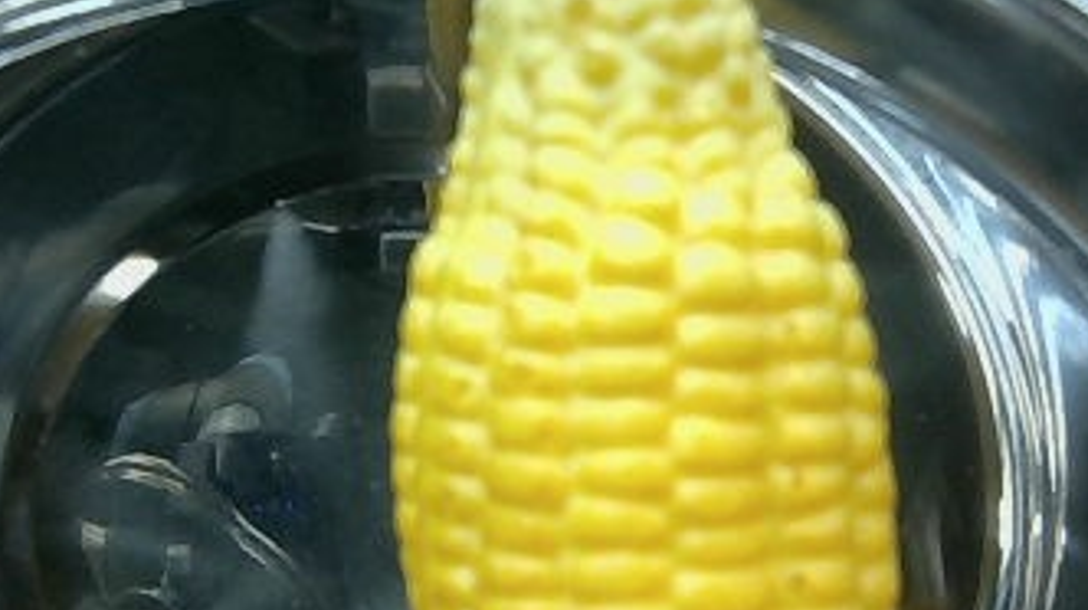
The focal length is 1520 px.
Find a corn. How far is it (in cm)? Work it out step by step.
Position in the image: (643, 480)
Edges: (396, 369), (875, 364)
Size in pixels = sqrt((875 - 396)^2 + (369 - 364)^2) = 479 px
Physical size ≈ 3.9 cm
Distance from the camera = focal length * physical size / size in pixels = 1520 * 3.9 / 479 = 12.4 cm
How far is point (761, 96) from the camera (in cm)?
12.2
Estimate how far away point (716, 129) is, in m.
0.119
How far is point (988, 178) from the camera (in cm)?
16.1
